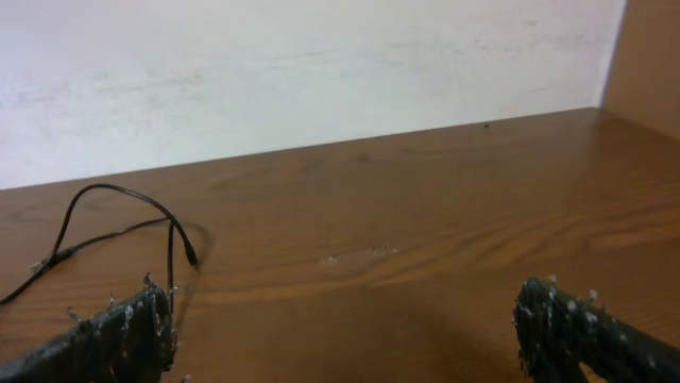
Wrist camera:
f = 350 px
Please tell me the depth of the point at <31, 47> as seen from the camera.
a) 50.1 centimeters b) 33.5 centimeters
a
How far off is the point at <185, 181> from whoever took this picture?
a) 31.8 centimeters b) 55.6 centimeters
b
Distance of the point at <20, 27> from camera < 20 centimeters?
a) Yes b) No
b
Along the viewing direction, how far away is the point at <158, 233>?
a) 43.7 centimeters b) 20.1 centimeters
a
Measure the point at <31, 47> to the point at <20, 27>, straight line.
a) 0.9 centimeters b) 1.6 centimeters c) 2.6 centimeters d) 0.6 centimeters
c
